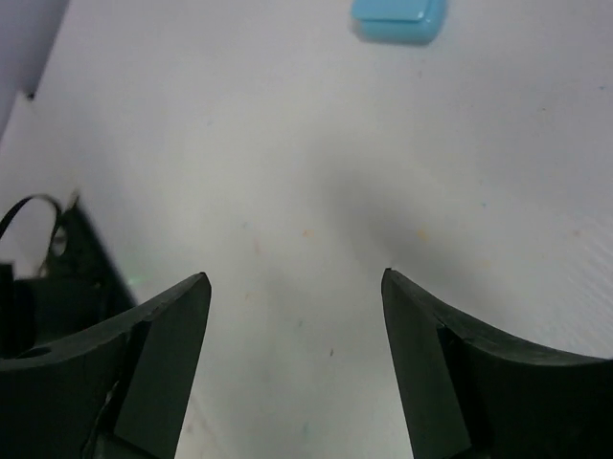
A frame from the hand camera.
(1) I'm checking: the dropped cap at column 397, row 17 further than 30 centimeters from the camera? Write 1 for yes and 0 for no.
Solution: 0
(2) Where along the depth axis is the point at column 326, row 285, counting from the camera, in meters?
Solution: Roughly 0.221 meters.
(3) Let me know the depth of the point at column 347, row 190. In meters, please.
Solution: It's 0.213 meters away.
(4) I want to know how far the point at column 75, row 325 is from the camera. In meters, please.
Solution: I'd say 0.306 meters.
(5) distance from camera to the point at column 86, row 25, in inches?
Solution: Close to 14.5 inches.
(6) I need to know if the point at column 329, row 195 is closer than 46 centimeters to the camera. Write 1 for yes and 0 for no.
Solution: 1
